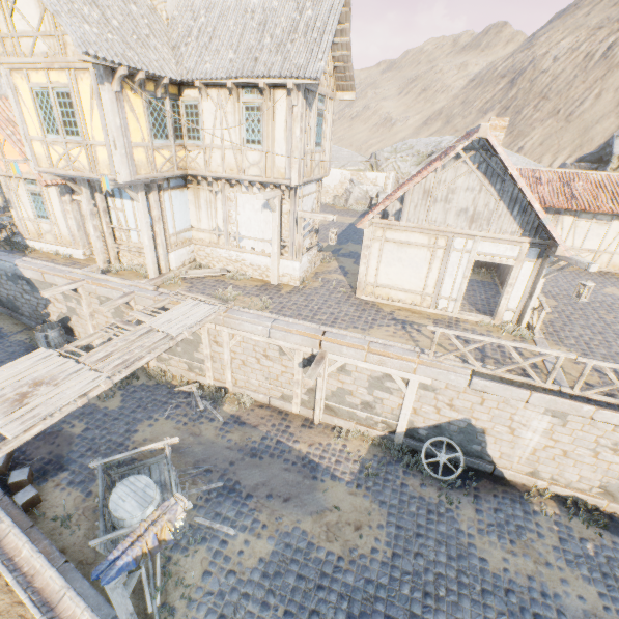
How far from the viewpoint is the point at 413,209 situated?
36.5 feet

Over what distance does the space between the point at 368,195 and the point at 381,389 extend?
74.3 feet

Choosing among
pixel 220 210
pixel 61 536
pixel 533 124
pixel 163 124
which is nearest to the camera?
pixel 61 536

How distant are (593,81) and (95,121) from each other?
2509 inches

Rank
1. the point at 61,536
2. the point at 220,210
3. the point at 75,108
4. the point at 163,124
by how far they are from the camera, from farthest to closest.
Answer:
the point at 220,210, the point at 163,124, the point at 75,108, the point at 61,536

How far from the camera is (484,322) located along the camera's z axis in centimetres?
1175

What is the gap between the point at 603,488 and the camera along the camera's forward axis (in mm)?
9250

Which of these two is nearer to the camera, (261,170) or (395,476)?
(395,476)

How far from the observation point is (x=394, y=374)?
32.2ft

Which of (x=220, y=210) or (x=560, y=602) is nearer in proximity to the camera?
(x=560, y=602)

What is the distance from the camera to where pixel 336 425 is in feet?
37.8

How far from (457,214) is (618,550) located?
9.93 metres

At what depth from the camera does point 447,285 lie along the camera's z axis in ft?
39.0

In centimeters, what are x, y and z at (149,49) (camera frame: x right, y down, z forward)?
(-501, -815, 1043)

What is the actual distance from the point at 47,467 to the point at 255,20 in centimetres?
1532

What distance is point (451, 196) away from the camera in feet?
34.7

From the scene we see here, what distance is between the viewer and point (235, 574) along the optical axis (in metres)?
7.43

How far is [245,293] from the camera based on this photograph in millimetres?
12927

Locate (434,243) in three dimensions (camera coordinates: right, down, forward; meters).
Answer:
(4.25, -2.25, 11.39)

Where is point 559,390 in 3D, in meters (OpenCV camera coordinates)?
(6.58, 2.13, 8.83)

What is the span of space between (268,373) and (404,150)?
27493 mm

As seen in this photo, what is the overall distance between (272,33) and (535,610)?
16.9 meters

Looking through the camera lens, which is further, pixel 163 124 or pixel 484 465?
pixel 163 124
